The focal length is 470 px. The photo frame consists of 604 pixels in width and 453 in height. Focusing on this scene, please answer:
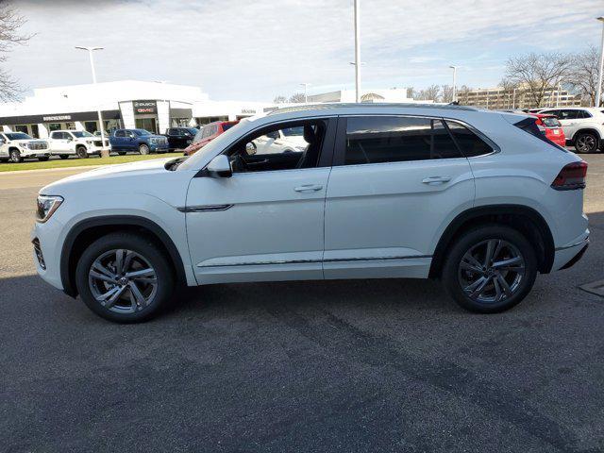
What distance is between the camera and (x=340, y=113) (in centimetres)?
393

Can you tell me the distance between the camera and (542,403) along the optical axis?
2.76 meters

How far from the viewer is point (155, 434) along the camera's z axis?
2.61m

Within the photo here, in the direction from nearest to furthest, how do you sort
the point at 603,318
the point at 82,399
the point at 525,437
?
the point at 525,437, the point at 82,399, the point at 603,318

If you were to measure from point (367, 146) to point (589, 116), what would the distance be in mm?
18365

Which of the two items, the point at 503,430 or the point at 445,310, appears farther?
the point at 445,310

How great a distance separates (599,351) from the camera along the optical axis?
3322 mm

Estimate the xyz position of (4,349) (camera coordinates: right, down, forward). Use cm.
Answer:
(-232, 96, 366)

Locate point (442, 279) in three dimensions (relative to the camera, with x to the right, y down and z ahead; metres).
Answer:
(1.19, 0.45, 4.00)

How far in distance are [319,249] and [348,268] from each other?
290 mm

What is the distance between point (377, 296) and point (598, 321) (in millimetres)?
1828

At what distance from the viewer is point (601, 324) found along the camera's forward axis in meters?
3.74

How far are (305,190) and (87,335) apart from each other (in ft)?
7.09

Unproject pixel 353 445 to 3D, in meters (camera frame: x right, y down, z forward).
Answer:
(0.27, 1.15, 2.46)

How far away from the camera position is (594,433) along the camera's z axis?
2486 millimetres

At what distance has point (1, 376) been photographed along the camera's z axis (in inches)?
129

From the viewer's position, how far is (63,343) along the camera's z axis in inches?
147

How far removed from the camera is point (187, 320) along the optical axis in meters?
4.11

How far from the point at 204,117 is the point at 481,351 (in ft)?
182

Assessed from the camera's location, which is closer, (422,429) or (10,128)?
(422,429)

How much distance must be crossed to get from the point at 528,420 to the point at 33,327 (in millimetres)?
3849

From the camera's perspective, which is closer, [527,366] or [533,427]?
[533,427]

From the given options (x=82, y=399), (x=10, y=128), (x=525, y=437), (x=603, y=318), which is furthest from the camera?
(x=10, y=128)
